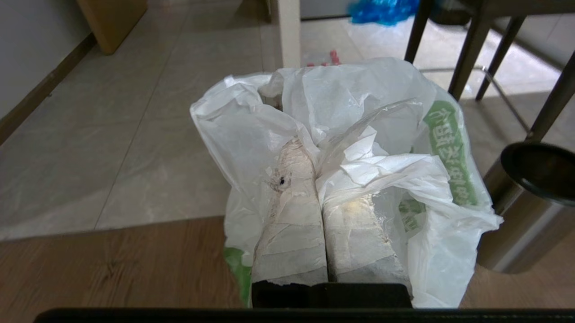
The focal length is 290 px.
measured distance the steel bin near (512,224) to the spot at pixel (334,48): 1.50m
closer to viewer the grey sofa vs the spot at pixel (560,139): Not found
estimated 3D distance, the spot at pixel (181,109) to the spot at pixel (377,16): 1.62m
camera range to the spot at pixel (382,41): 1.92m
